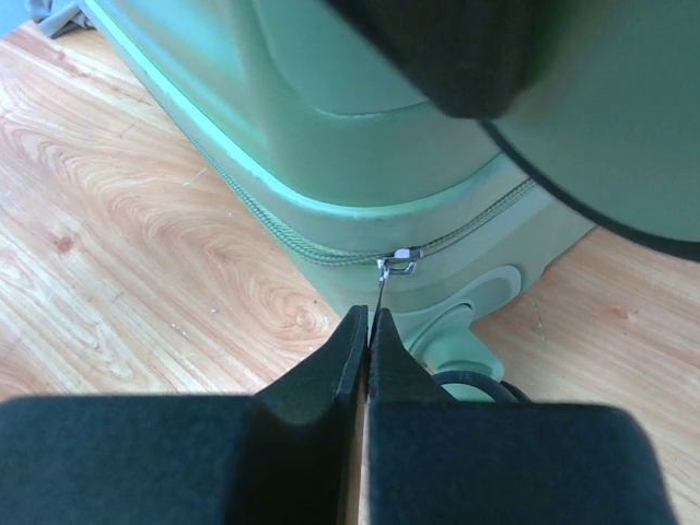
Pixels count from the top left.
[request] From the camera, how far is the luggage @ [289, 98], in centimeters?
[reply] Maybe 9.6 cm.
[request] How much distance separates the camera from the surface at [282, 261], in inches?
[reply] 12.1 in or so.
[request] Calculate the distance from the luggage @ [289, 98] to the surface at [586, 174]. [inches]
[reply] roughly 2.3 in
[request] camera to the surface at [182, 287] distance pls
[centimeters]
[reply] Depth: 31.3 cm.
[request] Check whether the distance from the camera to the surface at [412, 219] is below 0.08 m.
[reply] no
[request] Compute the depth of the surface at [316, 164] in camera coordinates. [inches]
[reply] Around 4.4 in.
